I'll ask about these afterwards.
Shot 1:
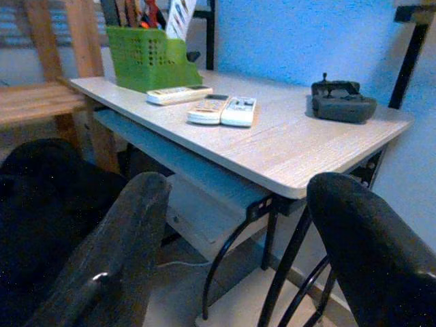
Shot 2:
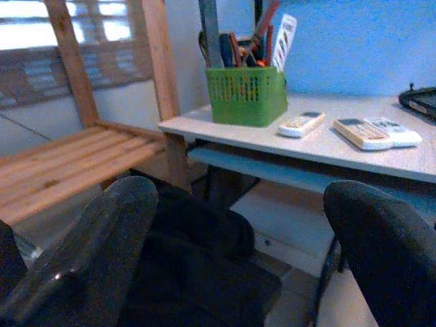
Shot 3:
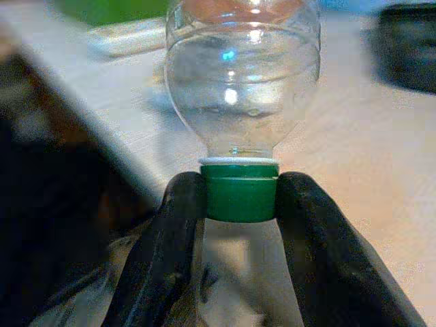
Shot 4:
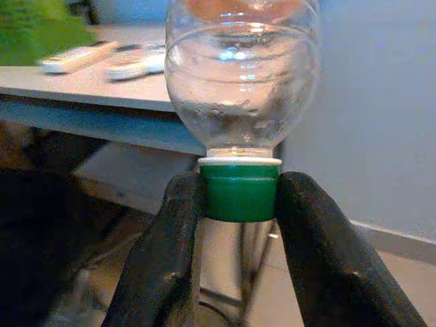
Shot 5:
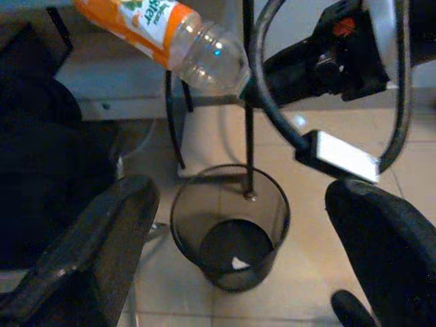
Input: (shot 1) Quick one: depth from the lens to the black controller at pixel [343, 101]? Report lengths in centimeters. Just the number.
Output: 41.2
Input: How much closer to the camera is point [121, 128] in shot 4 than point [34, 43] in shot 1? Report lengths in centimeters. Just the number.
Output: 54.8
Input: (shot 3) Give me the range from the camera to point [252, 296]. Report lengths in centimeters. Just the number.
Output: 10.7
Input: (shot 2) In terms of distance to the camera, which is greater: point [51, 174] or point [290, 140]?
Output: point [51, 174]
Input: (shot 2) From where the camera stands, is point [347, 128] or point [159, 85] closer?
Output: point [347, 128]
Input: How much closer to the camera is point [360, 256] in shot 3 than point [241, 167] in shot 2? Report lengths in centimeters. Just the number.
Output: 49.5
